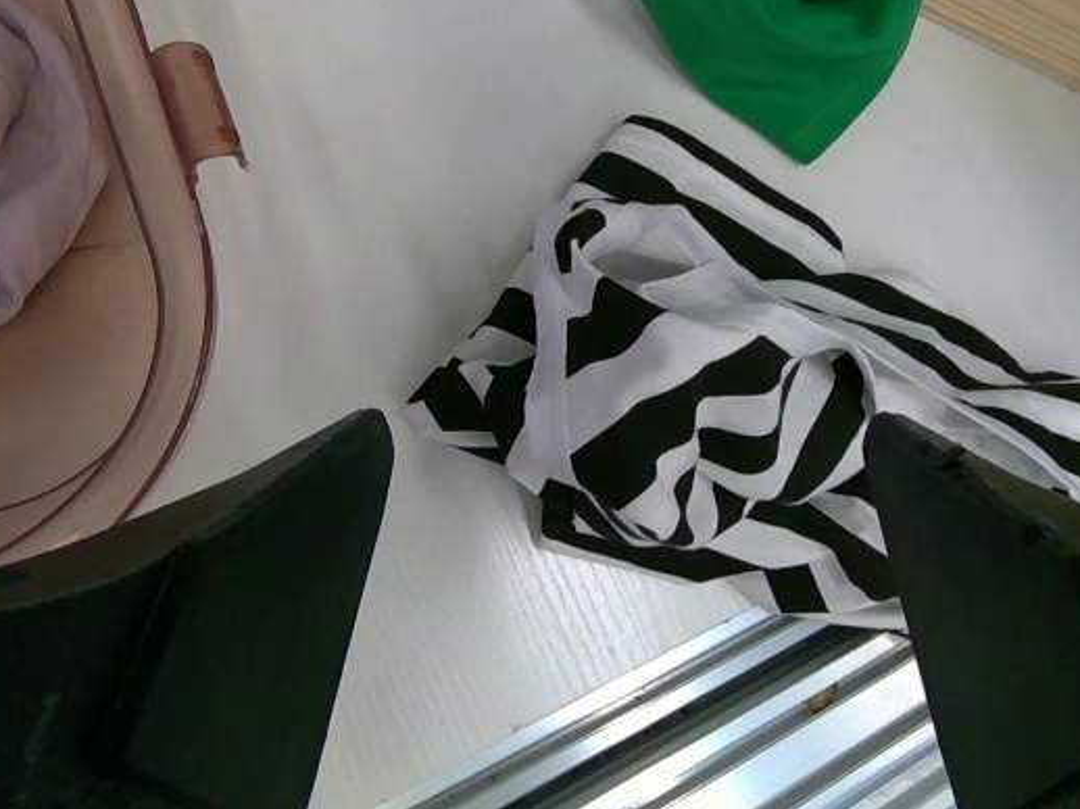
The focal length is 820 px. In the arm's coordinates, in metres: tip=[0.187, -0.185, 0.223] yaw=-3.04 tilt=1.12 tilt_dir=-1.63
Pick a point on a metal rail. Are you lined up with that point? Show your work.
Metal rail: pixel (851, 724)
Where the gripper would land if it went straight down: (544, 465)
Gap right in the picture: about 0.177 m
Gap up in the picture: about -0.108 m
Picture right, in the arm's axes = (cos(yaw), sin(yaw)) = (cos(-3.04), sin(-3.04)) = (-0.995, -0.101)
Picture up, in the arm's axes = (-sin(yaw), cos(yaw)) = (0.101, -0.995)
Move = gap right * picture right + gap up * picture up = 0.177 * (-0.995, -0.101) + (-0.108) * (0.101, -0.995) = (-0.187, 0.090) m
Goal = tip + move = (0.187, -0.185) + (-0.187, 0.090) = (0.000, -0.095) m
Length of the move = sqrt((-0.187)^2 + 0.090^2) = 0.208 m
Lined up (within 0.02 m)? 0.208 >= 0.02, so no
